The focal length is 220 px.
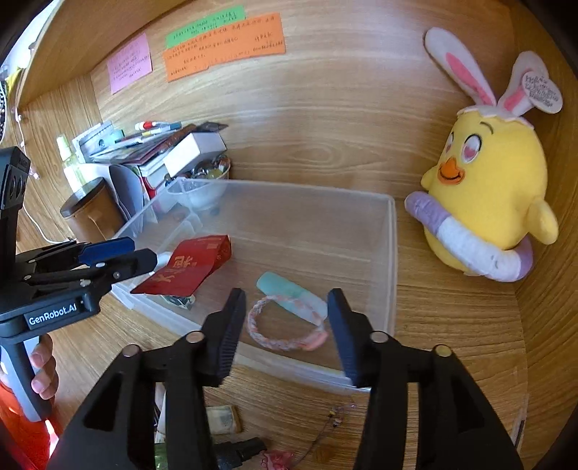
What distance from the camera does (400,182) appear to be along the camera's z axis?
286mm

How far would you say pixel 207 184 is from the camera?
24.8cm

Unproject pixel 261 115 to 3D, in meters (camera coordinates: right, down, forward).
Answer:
(-0.034, -0.179, 0.284)

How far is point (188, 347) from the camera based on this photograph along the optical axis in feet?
0.230

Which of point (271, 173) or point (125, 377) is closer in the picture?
point (125, 377)

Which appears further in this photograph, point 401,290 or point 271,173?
point 271,173

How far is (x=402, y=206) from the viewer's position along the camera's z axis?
0.290 metres

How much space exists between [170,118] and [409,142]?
39.0 cm

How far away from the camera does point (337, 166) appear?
304 millimetres

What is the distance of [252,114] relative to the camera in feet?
0.938

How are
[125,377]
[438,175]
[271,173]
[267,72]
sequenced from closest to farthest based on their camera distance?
[125,377] < [438,175] < [267,72] < [271,173]

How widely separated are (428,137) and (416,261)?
16.4 centimetres

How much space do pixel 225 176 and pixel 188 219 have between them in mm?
82

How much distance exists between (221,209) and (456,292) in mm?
290

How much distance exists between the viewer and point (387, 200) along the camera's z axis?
0.183m

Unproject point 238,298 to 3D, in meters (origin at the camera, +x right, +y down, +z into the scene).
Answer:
(-0.023, 0.029, 0.106)

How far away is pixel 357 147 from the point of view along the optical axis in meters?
0.276

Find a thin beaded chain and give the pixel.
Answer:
(336, 421)
